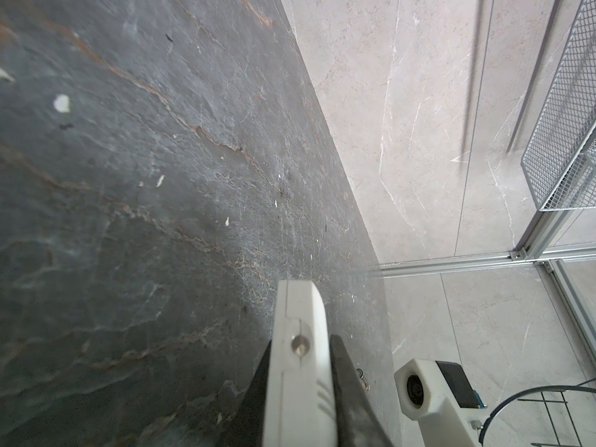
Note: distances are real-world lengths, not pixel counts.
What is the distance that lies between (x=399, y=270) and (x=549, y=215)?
16.32 inches

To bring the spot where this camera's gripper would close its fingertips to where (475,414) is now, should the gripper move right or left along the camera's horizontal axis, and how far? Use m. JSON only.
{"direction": "right", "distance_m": 0.118}

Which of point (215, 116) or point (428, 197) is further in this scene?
point (428, 197)

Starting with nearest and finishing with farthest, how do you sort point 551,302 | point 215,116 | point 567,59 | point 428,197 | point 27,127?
point 27,127 → point 215,116 → point 567,59 → point 428,197 → point 551,302

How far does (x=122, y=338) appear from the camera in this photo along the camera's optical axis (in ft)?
0.258

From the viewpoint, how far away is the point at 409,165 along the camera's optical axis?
48.1 centimetres

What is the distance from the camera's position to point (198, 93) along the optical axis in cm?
12.3

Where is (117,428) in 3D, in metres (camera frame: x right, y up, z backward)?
(-0.051, -0.054, -0.075)

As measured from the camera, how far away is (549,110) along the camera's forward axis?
0.332m

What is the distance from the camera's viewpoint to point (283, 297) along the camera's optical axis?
0.275ft

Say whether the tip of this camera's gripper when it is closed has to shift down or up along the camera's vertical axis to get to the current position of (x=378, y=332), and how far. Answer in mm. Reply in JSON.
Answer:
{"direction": "down", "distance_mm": 168}

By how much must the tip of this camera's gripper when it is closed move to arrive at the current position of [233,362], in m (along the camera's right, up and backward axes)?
(-0.033, -0.014, -0.025)

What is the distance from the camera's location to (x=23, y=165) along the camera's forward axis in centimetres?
6.3

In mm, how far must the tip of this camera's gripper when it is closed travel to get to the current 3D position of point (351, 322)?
262

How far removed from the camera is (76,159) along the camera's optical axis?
0.073m

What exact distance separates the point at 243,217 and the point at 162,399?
8.2 centimetres

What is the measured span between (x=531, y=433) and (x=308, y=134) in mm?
824

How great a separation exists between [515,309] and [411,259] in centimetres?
29.4

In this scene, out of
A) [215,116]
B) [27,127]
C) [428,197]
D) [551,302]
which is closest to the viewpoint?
[27,127]

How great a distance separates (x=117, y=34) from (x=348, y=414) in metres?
0.136

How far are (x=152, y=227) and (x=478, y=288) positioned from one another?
0.917 metres

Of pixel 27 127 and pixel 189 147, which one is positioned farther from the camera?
pixel 189 147

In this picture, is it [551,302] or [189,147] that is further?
[551,302]

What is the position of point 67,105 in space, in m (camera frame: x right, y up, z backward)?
(-0.066, 0.032, -0.073)

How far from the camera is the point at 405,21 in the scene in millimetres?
291

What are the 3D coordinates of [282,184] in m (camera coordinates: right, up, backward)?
(-0.012, 0.030, -0.198)

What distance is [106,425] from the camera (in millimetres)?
72
